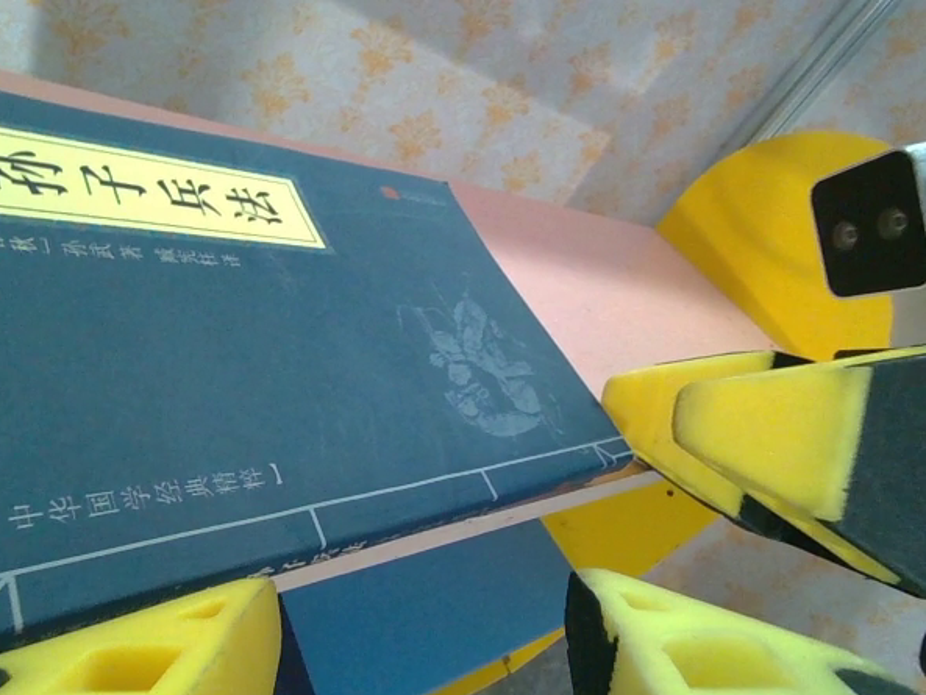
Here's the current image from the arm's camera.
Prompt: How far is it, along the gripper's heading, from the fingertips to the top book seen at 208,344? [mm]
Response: About 47 millimeters

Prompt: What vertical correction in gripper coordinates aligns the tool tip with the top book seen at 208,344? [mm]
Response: Up by 23 millimeters

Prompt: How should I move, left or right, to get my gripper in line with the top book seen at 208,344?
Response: Left

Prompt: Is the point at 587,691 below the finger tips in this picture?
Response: Yes

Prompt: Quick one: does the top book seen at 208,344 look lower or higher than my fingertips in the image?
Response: Higher

